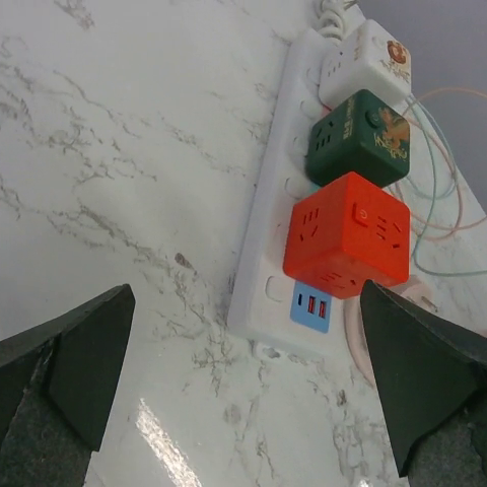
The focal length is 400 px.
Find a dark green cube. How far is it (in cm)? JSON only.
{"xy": [362, 136], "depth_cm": 27.2}
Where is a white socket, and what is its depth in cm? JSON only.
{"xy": [369, 61], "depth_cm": 30.8}
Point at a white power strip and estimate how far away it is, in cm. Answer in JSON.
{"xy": [261, 301], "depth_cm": 26.0}
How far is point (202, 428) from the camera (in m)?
0.246
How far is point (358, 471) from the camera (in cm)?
29.7
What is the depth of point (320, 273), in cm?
26.2
